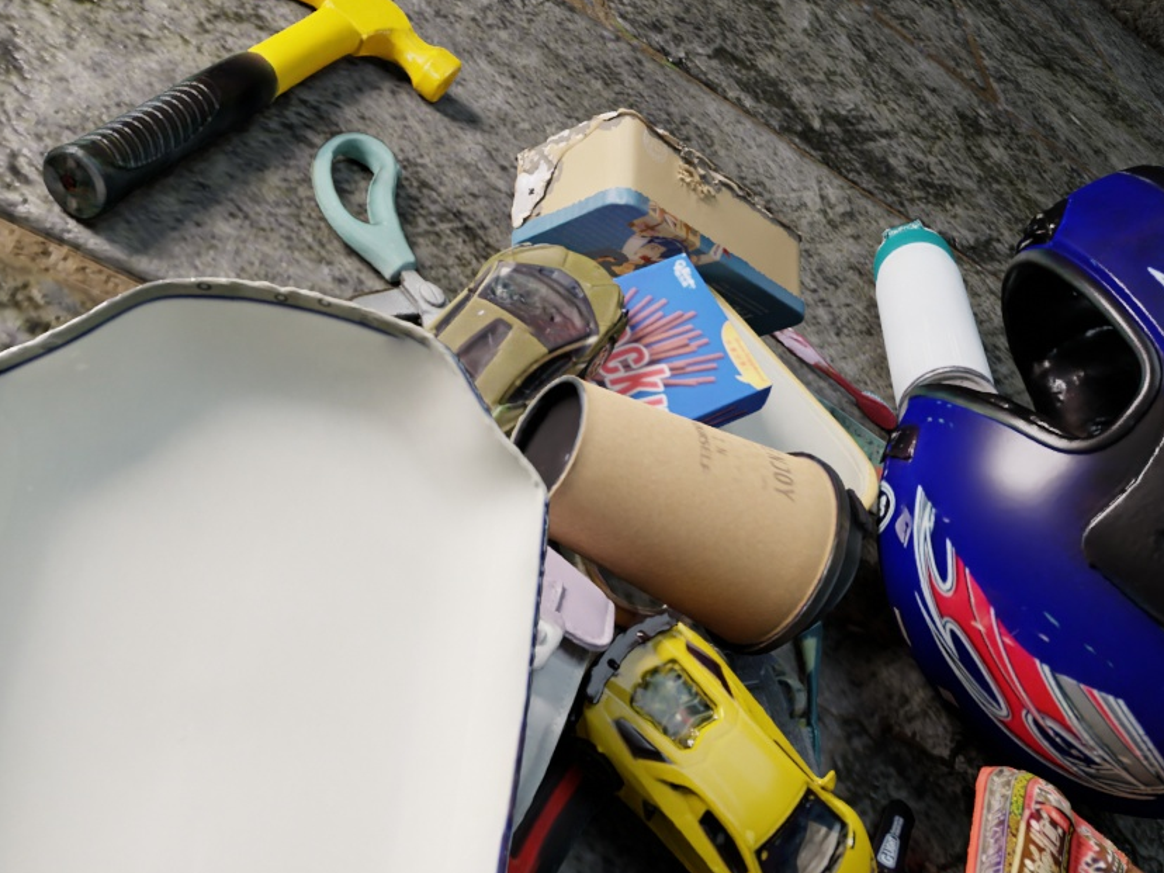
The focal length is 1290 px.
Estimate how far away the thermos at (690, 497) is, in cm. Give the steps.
Opposite edges: (529, 405), (843, 595)
Physical size parallel to the image plane ≈ 15.3 cm
Apparent size = sqrt((843 - 529)^2 + (595 - 405)^2) = 367 px
Distance = focal length * physical size / apparent size = 1290 * 15.3 / 367 = 53.8 cm
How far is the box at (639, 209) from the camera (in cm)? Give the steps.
Opposite edges: (519, 156), (800, 261)
Physical size parallel to the image plane ≈ 16.6 cm
Apparent size = sqrt((800 - 519)^2 + (261 - 156)^2) = 300 px
Distance = focal length * physical size / apparent size = 1290 * 16.6 / 300 = 71.4 cm
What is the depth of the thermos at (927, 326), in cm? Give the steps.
Opposite edges: (916, 220), (946, 382)
Physical size parallel to the image plane ≈ 11.8 cm
Apparent size = sqrt((946 - 916)^2 + (382 - 220)^2) = 165 px
Distance = focal length * physical size / apparent size = 1290 * 11.8 / 165 = 92.3 cm
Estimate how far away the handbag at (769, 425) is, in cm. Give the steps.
Opposite edges: (643, 269), (641, 615)
Physical size parallel to the image plane ≈ 17.3 cm
Apparent size = sqrt((643 - 641)^2 + (615 - 269)^2) = 346 px
Distance = focal length * physical size / apparent size = 1290 * 17.3 / 346 = 64.5 cm
